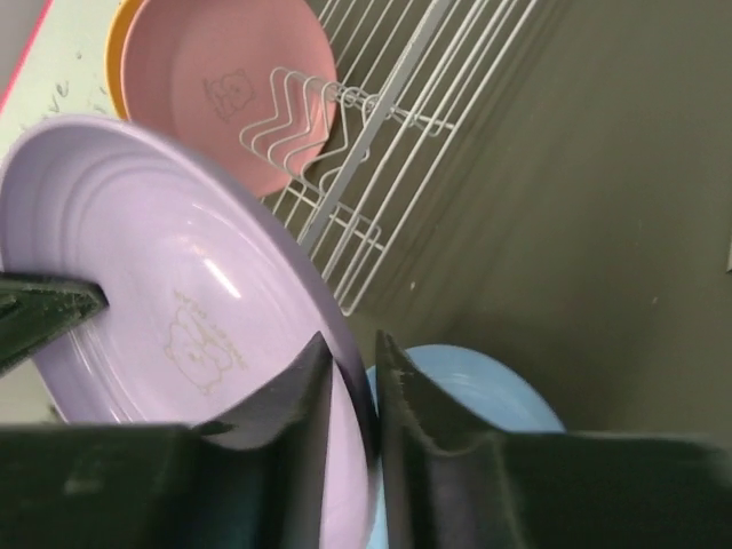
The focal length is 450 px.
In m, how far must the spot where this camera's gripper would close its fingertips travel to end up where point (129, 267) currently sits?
0.111

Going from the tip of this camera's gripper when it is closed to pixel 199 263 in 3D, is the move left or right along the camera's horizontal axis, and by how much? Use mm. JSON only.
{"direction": "left", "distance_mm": 59}

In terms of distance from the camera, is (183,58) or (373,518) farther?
(183,58)

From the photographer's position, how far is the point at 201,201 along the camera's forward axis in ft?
0.491

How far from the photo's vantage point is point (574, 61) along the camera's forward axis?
12.78 inches

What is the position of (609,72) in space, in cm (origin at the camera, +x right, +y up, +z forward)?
(16.8, 14.2, 30.6)

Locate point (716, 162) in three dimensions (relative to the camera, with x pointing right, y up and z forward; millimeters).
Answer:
(201, 66, 253)

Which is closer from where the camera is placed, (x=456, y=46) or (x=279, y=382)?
(x=279, y=382)

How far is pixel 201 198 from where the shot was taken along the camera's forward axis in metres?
0.148

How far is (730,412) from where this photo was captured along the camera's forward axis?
22.2cm

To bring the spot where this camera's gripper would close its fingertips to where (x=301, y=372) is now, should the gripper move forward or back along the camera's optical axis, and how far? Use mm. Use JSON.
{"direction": "back", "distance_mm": 46}

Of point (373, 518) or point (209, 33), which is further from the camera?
point (209, 33)

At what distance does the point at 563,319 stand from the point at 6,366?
30.4cm

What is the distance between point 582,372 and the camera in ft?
0.881

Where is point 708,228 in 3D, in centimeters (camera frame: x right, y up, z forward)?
(19.2, 2.8, 24.8)

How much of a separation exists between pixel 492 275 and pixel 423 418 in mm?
258

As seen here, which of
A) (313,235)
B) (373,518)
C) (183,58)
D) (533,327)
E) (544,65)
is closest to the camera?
(373,518)

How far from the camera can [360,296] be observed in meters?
0.394

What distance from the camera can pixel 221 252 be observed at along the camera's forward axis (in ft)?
0.518

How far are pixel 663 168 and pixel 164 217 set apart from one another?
280 millimetres

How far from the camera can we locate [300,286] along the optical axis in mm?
114

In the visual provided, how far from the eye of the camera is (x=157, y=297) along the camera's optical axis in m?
0.191

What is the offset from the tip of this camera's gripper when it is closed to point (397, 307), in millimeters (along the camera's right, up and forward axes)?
(29, -3, 219)

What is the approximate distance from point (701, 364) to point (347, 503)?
0.203 metres

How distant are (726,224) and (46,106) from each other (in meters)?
0.789

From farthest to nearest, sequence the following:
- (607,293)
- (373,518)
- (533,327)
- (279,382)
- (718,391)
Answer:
(533,327) > (607,293) > (718,391) > (373,518) > (279,382)

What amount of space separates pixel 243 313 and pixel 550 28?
0.333 meters
